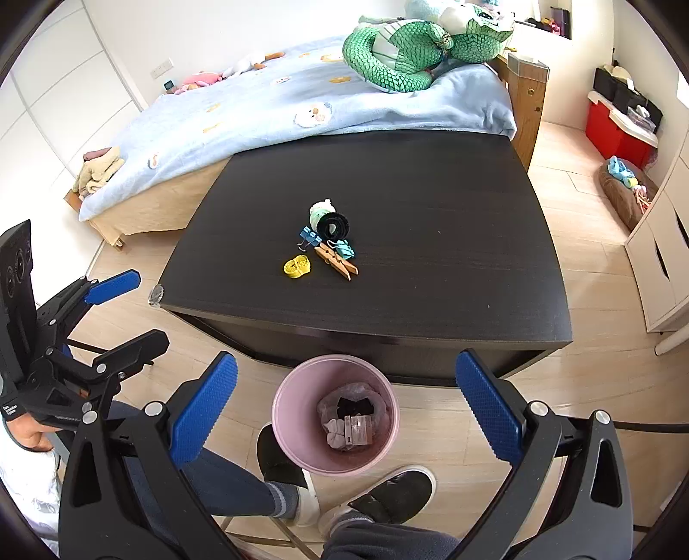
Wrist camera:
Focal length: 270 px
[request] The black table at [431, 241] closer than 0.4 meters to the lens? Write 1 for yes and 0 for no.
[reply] 1
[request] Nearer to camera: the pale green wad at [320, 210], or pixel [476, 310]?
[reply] Pixel [476, 310] is nearer.
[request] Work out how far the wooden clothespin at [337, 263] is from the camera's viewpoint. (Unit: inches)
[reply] Estimated at 11.6 inches.
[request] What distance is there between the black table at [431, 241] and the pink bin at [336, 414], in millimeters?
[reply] Estimated: 441 millimeters.
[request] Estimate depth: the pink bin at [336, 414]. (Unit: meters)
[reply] That's 0.542 meters.
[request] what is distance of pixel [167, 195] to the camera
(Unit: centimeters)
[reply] The depth is 69.1 centimeters.
